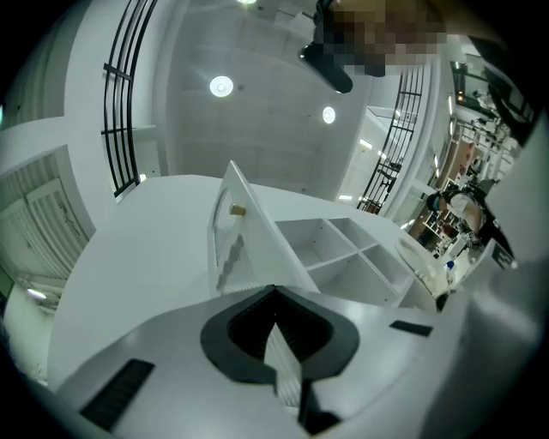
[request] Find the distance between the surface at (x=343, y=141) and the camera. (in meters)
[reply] 4.25 meters
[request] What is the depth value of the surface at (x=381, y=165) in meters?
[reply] 3.98 meters
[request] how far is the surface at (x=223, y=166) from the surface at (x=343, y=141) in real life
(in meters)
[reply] 4.67 meters
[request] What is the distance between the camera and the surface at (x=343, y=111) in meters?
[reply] 3.65 meters
